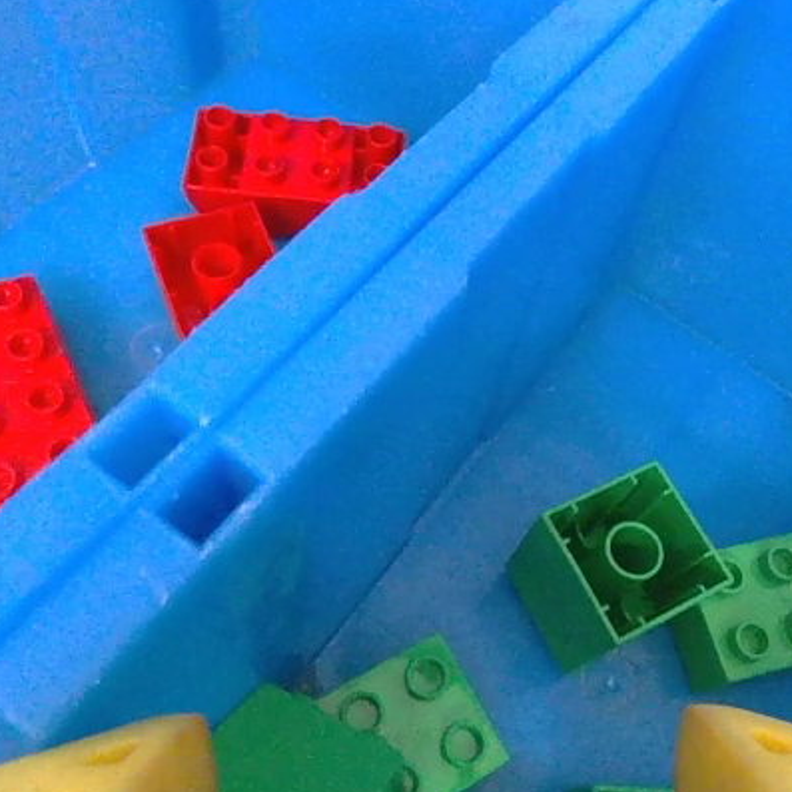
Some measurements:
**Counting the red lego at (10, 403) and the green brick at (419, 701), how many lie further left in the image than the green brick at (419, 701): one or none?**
one

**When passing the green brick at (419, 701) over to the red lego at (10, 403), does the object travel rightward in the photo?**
no

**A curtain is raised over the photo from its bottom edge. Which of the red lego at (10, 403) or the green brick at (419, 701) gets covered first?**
the green brick

